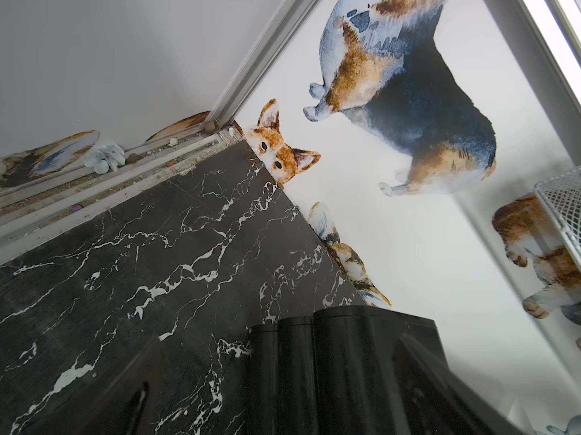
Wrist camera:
- depth reading for pixel (x=324, y=382): 22 cm.
- depth at pixel (x=535, y=115): 32 cm.
- camera range gap pixel (x=485, y=129) over pixel (x=356, y=385): 14 cm.
- pixel (x=173, y=97) vs pixel (x=535, y=347) closest: Pixel (x=173, y=97).
